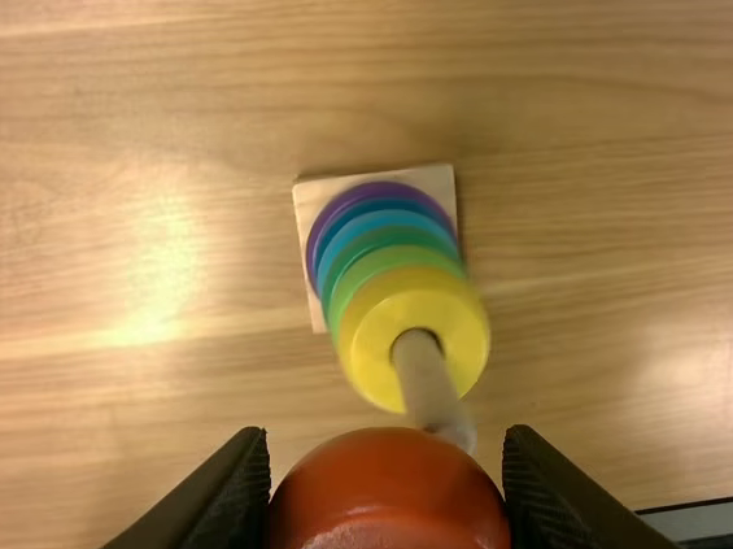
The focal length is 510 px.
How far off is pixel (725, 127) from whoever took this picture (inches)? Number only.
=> 11.3
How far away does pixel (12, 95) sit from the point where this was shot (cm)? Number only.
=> 25.2
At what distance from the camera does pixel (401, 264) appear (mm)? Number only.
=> 165
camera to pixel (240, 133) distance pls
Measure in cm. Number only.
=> 26.7
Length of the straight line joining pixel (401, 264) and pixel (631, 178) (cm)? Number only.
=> 19.8
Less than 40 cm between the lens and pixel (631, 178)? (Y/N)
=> Y
